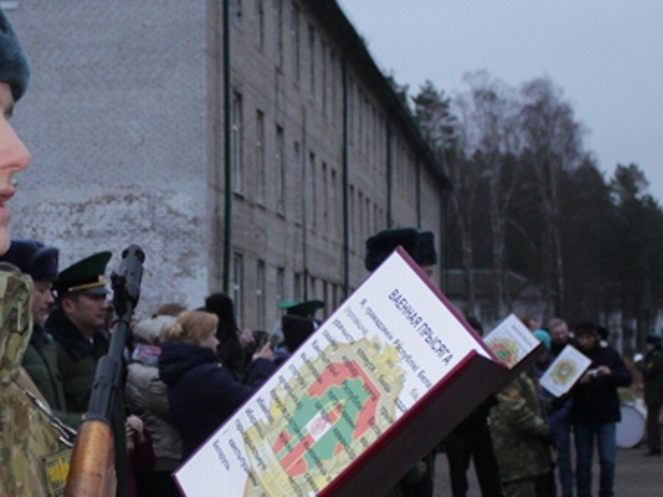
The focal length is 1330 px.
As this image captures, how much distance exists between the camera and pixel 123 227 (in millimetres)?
24763

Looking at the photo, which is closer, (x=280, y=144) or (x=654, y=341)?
(x=654, y=341)

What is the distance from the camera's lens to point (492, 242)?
71233mm

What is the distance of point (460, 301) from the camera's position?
64.9 metres

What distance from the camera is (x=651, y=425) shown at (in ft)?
81.0

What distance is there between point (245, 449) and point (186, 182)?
75.1 feet

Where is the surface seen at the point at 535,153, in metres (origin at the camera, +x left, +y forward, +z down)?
(-9.94, 68.38, -4.56)

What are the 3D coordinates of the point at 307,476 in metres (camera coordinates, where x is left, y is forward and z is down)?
(0.03, 1.82, 0.31)

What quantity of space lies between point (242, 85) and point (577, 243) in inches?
1720

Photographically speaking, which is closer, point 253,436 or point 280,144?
point 253,436

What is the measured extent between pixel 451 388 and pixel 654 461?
22069 mm

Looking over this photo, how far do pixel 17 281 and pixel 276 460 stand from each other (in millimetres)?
500

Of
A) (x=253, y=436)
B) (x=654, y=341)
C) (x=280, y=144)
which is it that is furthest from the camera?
(x=280, y=144)

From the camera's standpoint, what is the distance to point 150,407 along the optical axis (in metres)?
8.53

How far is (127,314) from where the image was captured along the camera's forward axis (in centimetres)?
208

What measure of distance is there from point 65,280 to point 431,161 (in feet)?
189

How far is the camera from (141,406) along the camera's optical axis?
855cm

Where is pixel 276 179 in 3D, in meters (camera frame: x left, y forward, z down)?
(1.34, 32.21, -1.64)

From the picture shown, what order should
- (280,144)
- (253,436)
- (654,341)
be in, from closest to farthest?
(253,436) < (654,341) < (280,144)

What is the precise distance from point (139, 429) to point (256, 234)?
71.0ft

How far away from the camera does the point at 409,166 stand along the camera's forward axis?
5996 centimetres

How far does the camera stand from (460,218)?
229 ft
